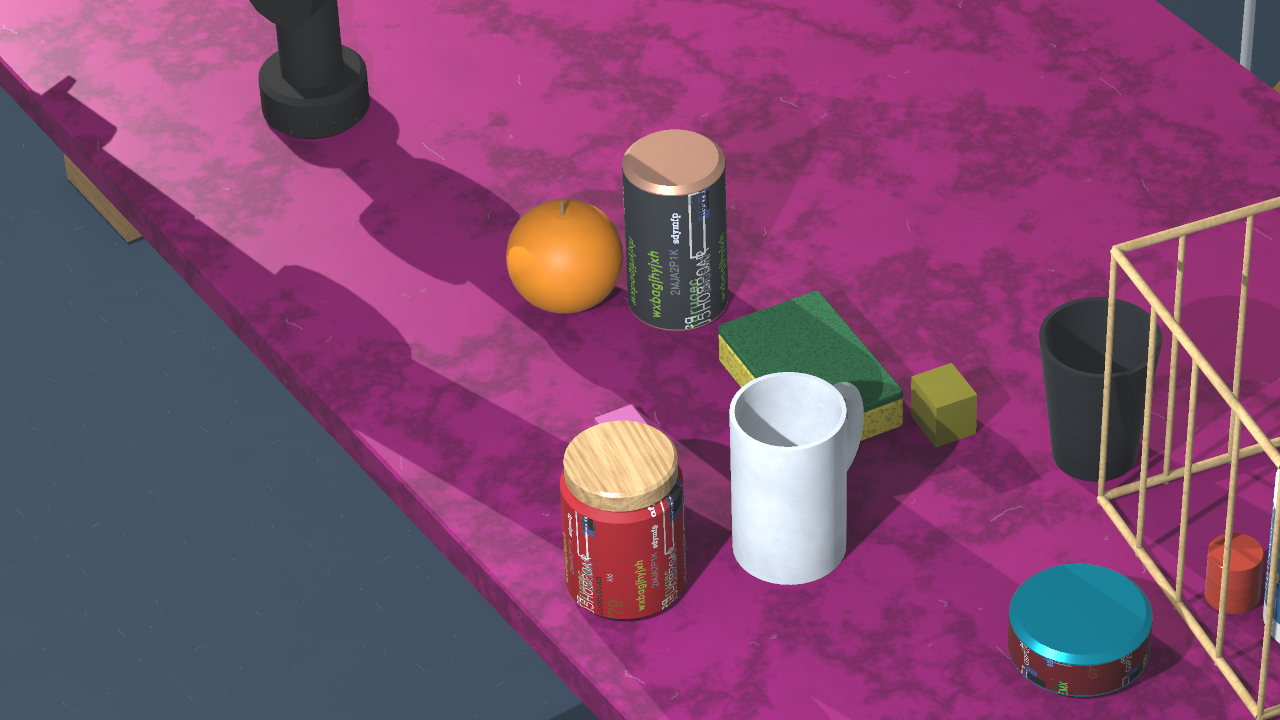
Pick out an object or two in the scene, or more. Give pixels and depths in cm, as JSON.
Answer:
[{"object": "can", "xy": [675, 229], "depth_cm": 271.2}, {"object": "mug", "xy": [791, 474], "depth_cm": 253.3}]

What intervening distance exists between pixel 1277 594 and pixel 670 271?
0.461 m

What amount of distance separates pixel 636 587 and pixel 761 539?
8.4cm

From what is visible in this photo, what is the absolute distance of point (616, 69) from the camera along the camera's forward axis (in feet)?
9.802

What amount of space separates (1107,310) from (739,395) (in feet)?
0.820

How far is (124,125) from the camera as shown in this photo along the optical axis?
9.701ft

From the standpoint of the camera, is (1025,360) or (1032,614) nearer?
(1032,614)

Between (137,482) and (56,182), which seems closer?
(137,482)

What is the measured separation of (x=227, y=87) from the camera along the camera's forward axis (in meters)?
2.986

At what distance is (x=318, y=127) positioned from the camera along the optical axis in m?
2.927

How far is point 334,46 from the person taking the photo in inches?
114.69

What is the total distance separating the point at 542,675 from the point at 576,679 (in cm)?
126.4

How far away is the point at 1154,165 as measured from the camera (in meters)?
2.888

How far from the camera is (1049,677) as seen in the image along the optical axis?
2.506 m

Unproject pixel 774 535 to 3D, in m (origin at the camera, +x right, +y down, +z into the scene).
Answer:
(0.081, 0.106, 2.568)

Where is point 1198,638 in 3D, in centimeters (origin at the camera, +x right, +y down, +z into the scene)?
(33.4, 16.7, 254.2)

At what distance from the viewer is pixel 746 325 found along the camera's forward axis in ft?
8.959

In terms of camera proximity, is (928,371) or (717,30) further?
(717,30)
